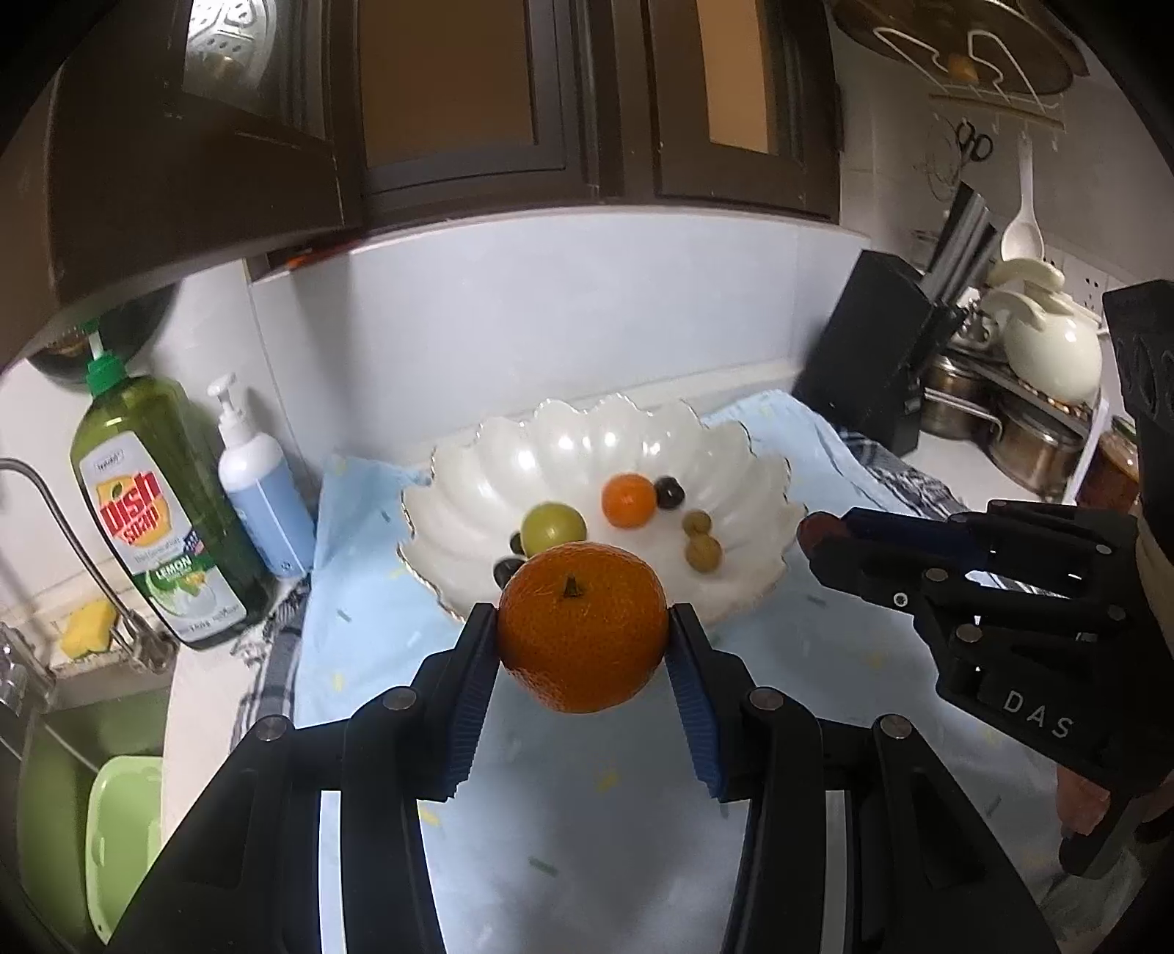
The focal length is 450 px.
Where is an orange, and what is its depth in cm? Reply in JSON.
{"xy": [580, 614], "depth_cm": 10.2}
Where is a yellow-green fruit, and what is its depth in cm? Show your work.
Pixel: (552, 525)
Opposite edges: (521, 534), (581, 516)
Span in the image = sqrt((581 - 521)**2 + (534 - 516)**2) = 63 px
True span ~ 4.4 cm
Distance = focal length * true span / span in the image = 450 * 4.4 / 63 = 31.4 cm
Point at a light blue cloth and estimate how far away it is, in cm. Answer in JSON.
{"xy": [585, 836], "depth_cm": 18.2}
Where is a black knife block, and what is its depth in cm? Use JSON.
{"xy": [862, 372], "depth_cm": 42.7}
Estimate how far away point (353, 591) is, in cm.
32.8
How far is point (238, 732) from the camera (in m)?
0.211
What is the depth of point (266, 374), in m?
0.301
